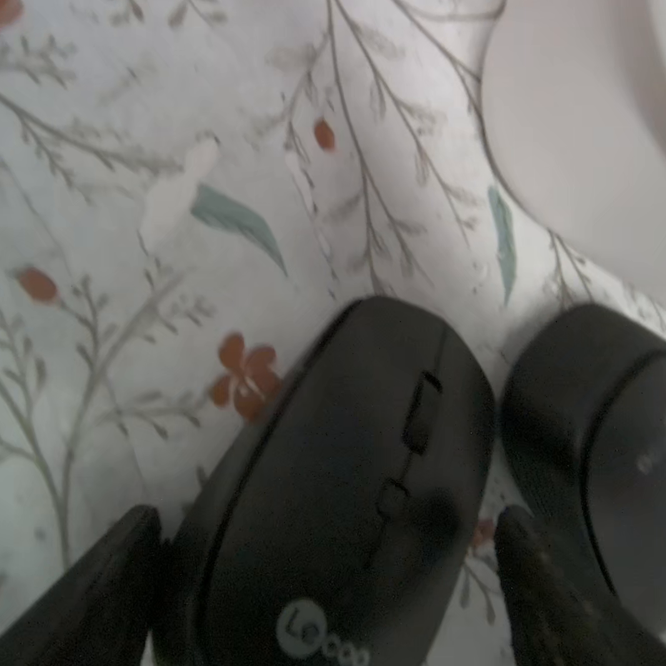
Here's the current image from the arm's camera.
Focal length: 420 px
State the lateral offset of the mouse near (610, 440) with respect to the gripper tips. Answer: Just about 69 millimeters to the right.
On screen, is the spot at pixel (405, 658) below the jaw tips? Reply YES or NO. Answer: YES.
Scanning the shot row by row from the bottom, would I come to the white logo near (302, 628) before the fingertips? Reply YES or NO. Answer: YES.
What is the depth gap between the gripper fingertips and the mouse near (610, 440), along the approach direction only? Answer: 15 millimeters ahead.
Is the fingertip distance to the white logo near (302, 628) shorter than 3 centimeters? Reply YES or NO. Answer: YES
